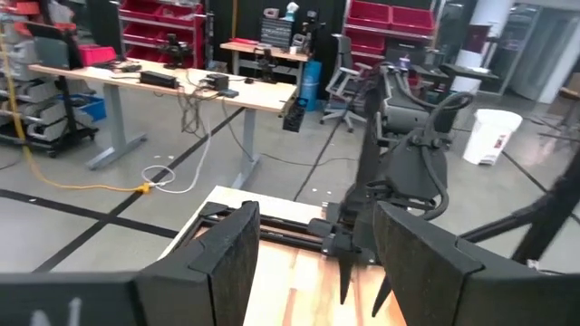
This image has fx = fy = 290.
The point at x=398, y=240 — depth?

3.4 in

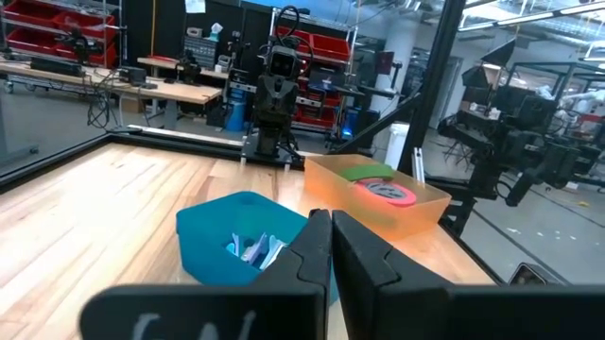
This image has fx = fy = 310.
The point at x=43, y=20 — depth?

141.8 in

